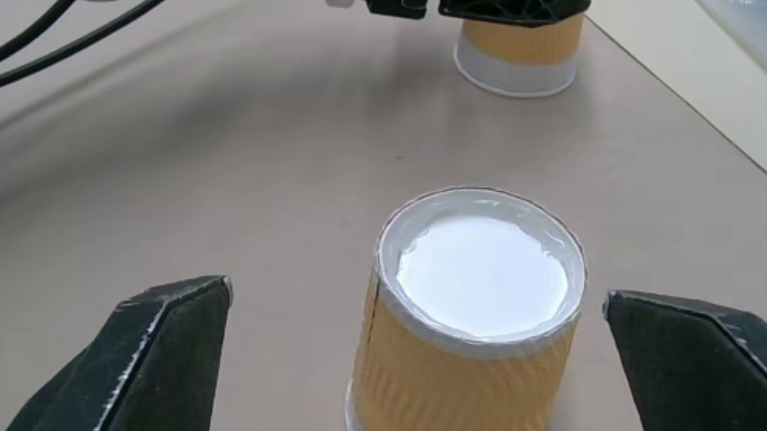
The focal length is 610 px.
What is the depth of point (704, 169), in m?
0.309
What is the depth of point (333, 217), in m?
0.275
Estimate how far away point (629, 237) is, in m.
0.276
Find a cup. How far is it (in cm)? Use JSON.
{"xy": [478, 348], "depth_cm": 14.9}
